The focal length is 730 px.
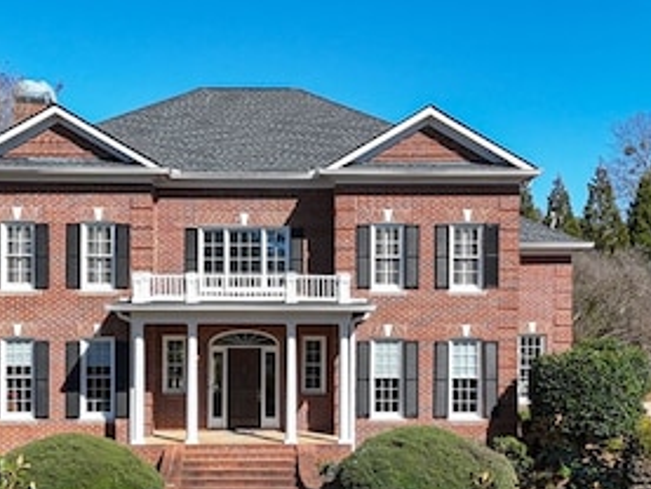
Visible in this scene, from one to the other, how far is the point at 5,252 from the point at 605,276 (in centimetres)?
2688

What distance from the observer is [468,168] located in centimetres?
1948

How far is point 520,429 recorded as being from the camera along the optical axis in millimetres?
19495

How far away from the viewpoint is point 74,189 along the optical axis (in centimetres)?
1867

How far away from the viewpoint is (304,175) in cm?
1974

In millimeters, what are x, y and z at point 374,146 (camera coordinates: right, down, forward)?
(1231, -2494, 19267)

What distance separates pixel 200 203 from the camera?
19.9 metres

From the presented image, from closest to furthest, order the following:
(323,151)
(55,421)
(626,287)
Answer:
(55,421) < (323,151) < (626,287)

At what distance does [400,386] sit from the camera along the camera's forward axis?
63.4 ft

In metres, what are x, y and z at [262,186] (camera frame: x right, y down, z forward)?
(-1.77, -1.54, 19.95)

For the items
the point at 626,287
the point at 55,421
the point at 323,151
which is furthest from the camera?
the point at 626,287

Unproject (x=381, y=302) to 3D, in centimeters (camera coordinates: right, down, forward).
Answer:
(146, 156, 1944)

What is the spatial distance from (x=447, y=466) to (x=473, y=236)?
23.0ft

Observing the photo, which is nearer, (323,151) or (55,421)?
(55,421)

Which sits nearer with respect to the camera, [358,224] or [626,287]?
[358,224]

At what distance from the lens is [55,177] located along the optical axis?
18.5m

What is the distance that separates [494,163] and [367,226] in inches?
144

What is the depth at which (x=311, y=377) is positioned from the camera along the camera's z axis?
65.7ft

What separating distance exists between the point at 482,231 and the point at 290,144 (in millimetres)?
6162

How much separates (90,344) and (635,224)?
115 ft

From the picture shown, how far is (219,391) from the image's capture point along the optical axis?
65.0 feet

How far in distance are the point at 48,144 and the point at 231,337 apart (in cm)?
699
